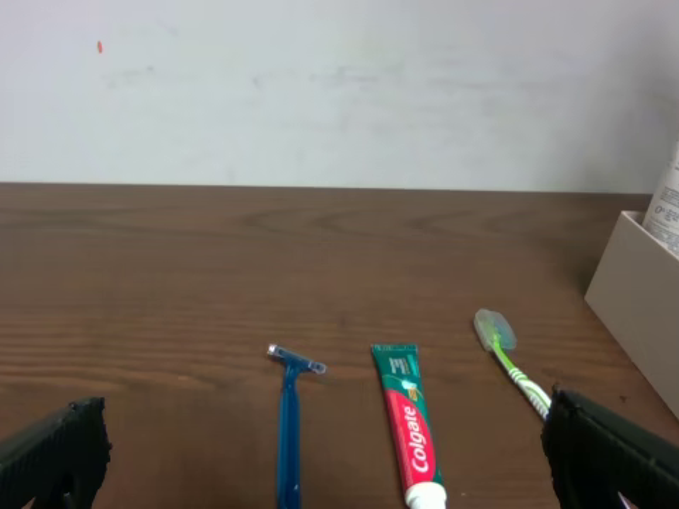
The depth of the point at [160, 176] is 59.6 centimetres.
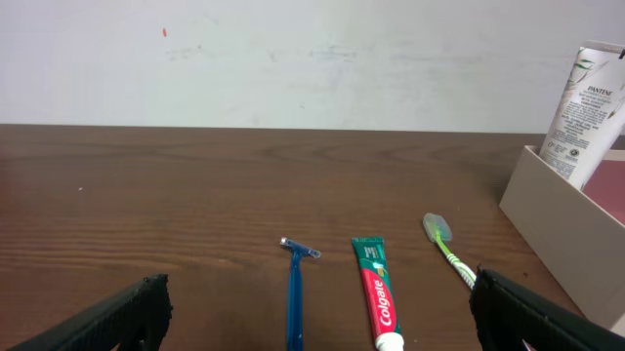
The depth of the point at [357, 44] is 54.4 centimetres.
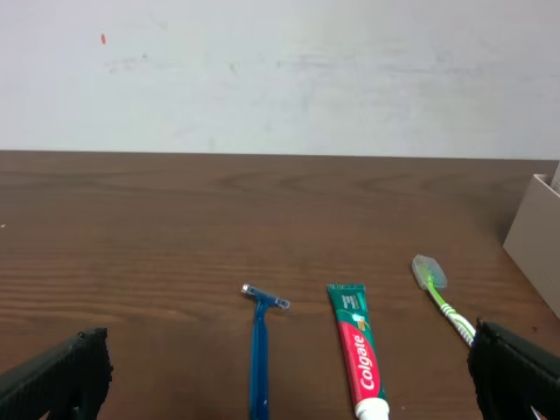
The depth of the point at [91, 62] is 53.7 centimetres.
